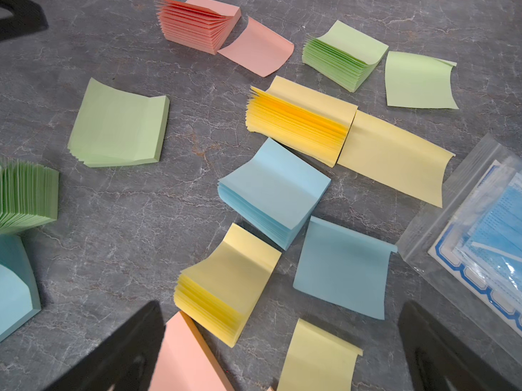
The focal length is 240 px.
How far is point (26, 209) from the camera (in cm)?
22.2
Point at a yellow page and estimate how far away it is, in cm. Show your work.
Location: (321, 363)
Edge pixels: (285, 358), (351, 383)
Size in the image = sqrt((351 - 285)**2 + (383 - 358)**2) = 71 px
True size ~ 5.3 cm
Depth = focal length * true size / size in the image = 240 * 5.3 / 71 = 17.9 cm
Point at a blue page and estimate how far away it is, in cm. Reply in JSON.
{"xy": [342, 267], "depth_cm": 21.5}
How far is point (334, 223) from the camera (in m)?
0.237
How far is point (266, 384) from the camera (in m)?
0.190
